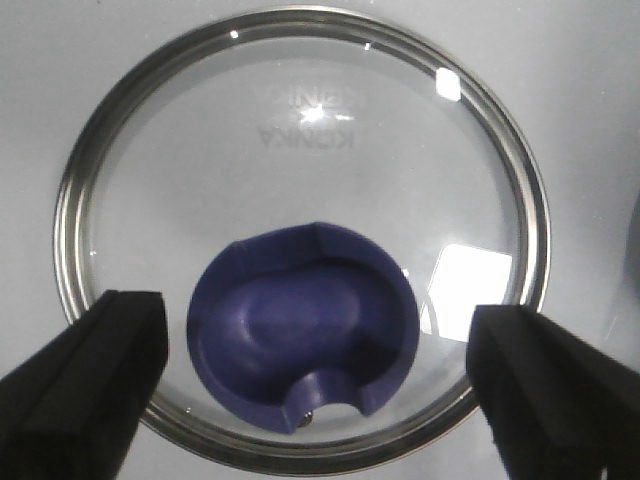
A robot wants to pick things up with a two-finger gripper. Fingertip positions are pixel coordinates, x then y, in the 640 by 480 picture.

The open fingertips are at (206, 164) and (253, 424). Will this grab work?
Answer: Yes

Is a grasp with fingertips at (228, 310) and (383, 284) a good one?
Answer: No

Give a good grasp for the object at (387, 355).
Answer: [[173, 283], [433, 298]]

